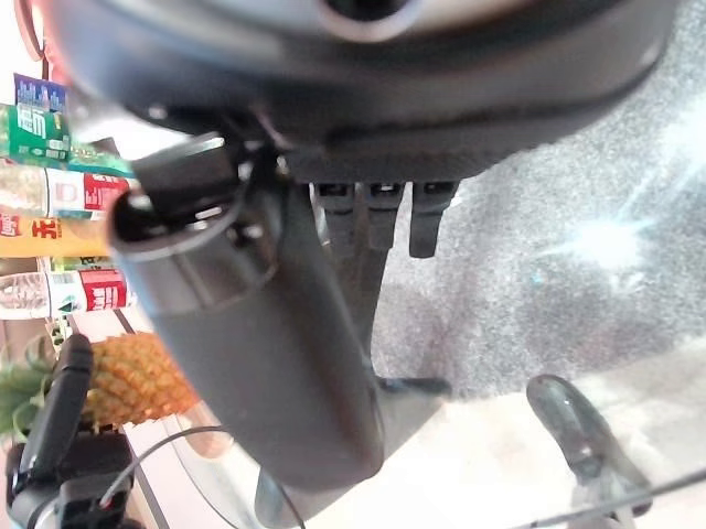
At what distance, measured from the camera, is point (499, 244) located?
468 mm

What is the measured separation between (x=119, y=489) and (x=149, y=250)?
0.274 meters

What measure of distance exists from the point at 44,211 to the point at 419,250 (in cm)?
42.7

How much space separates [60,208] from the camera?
37.3 centimetres

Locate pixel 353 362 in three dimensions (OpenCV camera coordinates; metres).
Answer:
(0.000, 0.020, 0.075)

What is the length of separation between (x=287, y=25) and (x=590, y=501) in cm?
58.1

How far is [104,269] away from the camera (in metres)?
0.432

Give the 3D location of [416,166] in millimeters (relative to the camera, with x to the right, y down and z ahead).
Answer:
(12, -20, 62)

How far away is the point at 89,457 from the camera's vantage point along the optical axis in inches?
9.57

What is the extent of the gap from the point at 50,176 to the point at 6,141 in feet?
0.156

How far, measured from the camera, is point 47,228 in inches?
14.97

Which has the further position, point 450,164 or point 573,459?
point 573,459

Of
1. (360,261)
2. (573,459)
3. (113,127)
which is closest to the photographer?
(113,127)

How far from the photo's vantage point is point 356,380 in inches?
3.03

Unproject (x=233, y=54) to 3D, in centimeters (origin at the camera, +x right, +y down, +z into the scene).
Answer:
(-1.4, -2.5, 3.8)

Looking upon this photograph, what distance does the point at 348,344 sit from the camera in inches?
2.83

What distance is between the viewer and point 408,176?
67 millimetres

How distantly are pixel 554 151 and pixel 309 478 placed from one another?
48.2 cm

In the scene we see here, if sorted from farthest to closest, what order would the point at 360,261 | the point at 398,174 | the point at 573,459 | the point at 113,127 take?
the point at 573,459, the point at 360,261, the point at 398,174, the point at 113,127

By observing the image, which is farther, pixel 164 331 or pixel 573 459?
pixel 573 459

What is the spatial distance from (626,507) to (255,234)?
21.53 inches

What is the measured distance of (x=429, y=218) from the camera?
0.140 metres

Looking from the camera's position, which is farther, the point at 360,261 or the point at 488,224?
the point at 488,224
